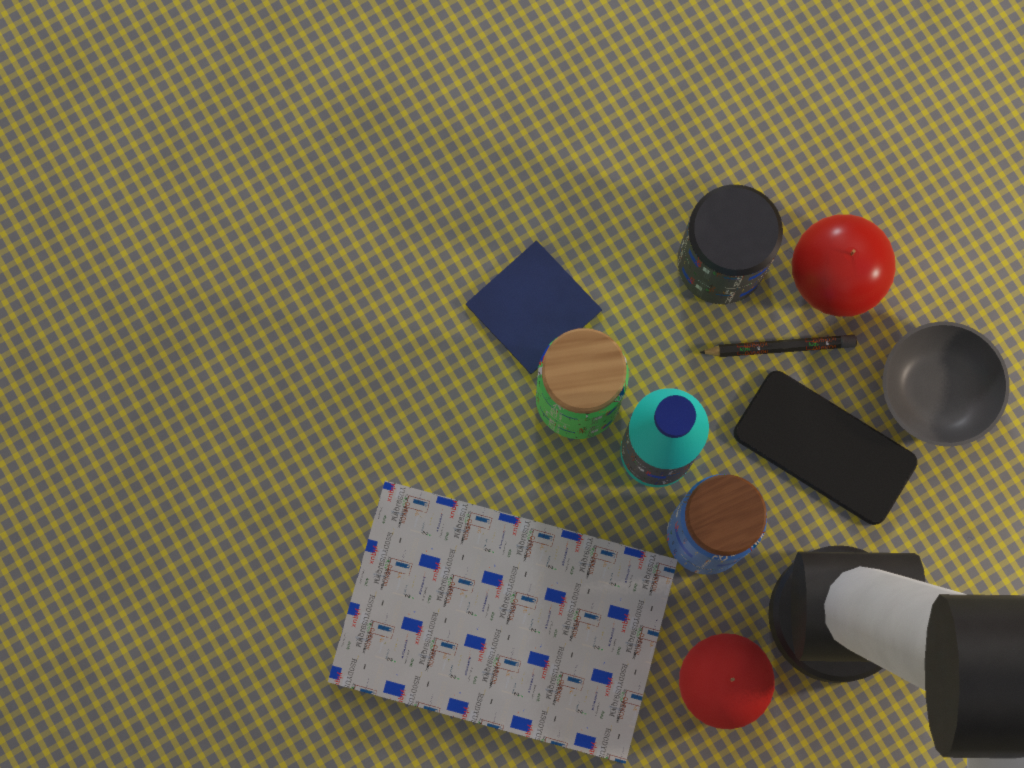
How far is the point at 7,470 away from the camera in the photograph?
164.4cm

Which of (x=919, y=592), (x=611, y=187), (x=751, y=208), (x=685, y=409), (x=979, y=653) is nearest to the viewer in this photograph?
(x=979, y=653)

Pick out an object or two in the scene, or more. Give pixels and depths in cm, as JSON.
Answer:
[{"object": "phone", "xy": [825, 447], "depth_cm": 164.3}, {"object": "jar", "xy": [581, 383], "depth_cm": 152.8}]

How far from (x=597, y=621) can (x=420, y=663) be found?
0.145 meters

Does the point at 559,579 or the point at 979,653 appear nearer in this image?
the point at 979,653

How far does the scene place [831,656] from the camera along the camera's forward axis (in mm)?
1503

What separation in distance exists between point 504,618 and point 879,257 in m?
0.416

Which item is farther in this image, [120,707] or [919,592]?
[120,707]

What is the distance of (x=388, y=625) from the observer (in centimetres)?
160.7

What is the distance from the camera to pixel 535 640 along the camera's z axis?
1.606m

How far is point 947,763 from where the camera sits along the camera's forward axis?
1.606 m

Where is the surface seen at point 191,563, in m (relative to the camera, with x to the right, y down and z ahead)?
(-0.260, 0.146, 1.631)

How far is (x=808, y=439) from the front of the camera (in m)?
1.644

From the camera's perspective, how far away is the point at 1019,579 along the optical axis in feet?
5.356

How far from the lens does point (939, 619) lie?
1032 millimetres

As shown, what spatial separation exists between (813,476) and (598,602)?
0.205 m

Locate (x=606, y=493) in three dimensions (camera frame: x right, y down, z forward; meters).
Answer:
(0.077, 0.090, 1.643)

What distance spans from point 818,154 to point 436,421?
394mm
